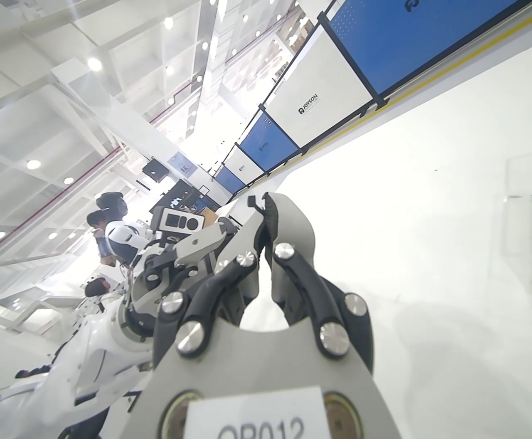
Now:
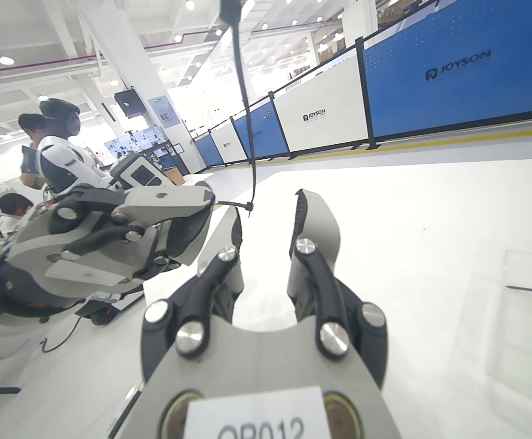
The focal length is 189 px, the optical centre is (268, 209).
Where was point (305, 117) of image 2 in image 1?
[300, 110]
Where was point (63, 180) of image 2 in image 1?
[129, 253]
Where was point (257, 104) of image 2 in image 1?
[253, 120]
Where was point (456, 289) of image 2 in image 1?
[480, 218]
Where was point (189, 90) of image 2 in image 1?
[195, 137]
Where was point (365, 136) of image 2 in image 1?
[369, 98]
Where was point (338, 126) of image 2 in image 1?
[337, 102]
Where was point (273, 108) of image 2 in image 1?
[268, 117]
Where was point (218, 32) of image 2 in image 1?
[199, 78]
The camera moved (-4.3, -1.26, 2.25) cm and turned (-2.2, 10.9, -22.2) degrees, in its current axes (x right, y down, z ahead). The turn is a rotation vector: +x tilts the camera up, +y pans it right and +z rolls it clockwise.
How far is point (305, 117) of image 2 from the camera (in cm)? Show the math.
In image 1: (300, 110)
Lens distortion: small
Corrected for the turn = (300, 110) rotated by (2.2, -10.9, 22.2) degrees = (301, 117)
Shift in x = 301 - 305 = -4 px, too small to triangulate
Estimated depth ~ 266.2 cm
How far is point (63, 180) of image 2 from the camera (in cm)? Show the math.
In image 1: (129, 253)
Lens distortion: too large to triangulate
Estimated depth ~ 122.7 cm
